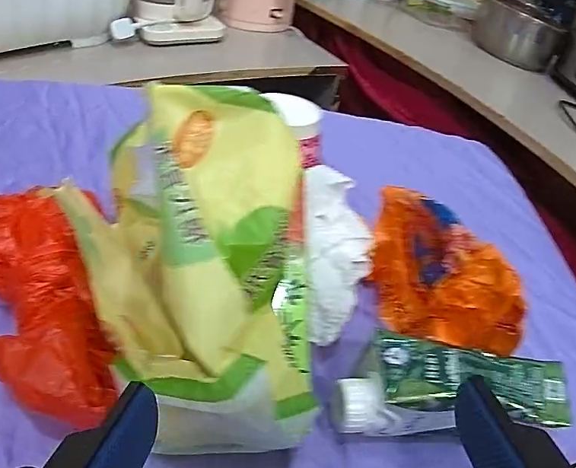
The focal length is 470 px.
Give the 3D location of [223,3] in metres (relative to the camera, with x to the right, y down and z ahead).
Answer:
(-0.122, -0.428, 0.790)

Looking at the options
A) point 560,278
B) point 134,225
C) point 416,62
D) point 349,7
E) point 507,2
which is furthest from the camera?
point 349,7

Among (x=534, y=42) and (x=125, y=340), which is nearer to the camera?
(x=125, y=340)

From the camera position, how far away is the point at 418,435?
242 mm

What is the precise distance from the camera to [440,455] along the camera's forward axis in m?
0.234

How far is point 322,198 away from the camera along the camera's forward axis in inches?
11.55

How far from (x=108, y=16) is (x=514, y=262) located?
641 millimetres

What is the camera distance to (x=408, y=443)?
0.238 metres

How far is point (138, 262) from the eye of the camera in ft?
0.585

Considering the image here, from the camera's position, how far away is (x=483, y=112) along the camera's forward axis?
584 mm

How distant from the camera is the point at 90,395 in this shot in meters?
0.186

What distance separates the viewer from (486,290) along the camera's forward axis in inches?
9.13

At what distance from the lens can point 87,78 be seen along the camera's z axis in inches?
22.11

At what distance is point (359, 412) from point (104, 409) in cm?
12.0

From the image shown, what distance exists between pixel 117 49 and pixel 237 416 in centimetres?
64.3

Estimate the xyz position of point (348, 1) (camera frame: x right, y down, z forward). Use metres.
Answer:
(0.124, -0.488, 0.893)

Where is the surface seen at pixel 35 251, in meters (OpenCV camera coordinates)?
(-0.134, 0.008, 0.222)

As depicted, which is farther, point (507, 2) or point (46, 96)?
point (507, 2)

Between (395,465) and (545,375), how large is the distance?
0.099m

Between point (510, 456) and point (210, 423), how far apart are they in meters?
0.115

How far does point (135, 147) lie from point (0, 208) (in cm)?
11.2

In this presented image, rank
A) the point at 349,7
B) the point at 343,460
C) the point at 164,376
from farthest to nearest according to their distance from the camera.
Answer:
the point at 349,7 → the point at 343,460 → the point at 164,376
